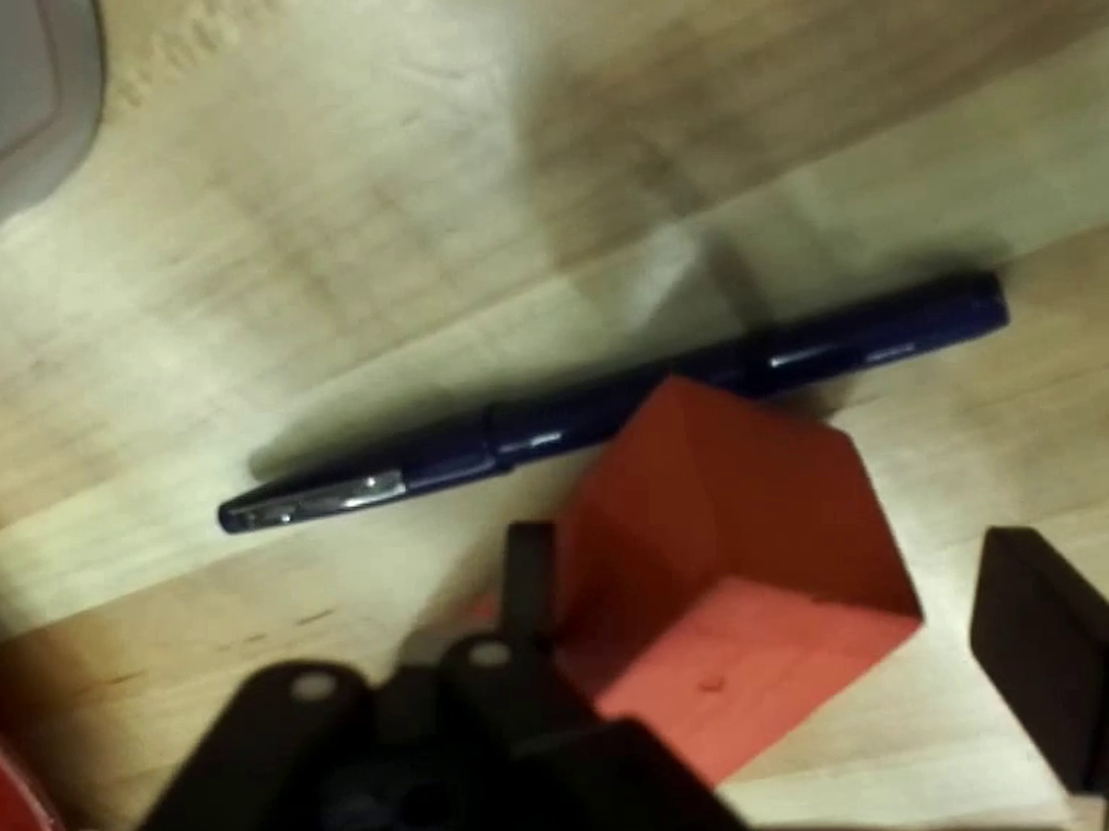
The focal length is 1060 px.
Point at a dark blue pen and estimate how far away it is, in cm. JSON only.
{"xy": [898, 326], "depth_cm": 15.6}
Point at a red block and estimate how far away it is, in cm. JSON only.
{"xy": [736, 587], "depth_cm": 12.9}
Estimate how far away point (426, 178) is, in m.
0.16
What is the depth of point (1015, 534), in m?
0.16
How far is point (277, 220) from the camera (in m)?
0.17
